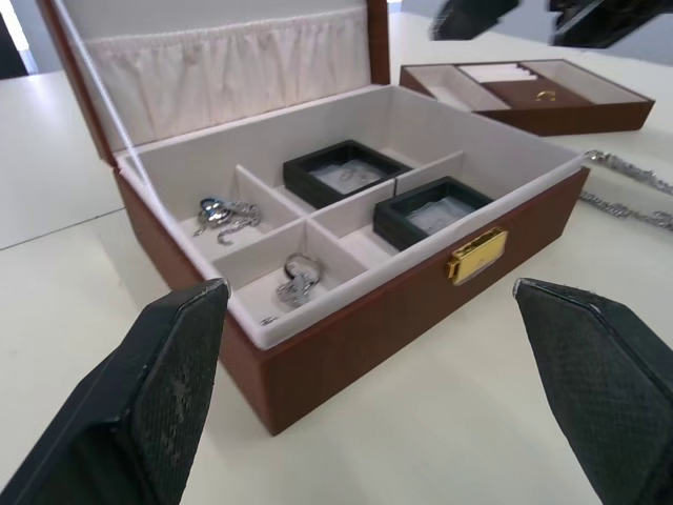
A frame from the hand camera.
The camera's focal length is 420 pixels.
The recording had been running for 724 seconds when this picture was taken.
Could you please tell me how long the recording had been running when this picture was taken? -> The recording had been running for 724 seconds.
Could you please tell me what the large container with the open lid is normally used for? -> It is normally used for storing and organising jewelry.
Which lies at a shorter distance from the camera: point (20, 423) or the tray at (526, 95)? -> point (20, 423)
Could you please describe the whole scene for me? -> An open brown jewelry box with a pale lining and several compartments sits on a white table, holding small silver-coloured pieces and two small dark boxes. Behind it is a shallow brown tray, and silver-coloured chain lies on the table to the right. Dark gripper fingers show at the edges of the view.
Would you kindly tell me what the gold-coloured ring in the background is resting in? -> In the shallow brown tray
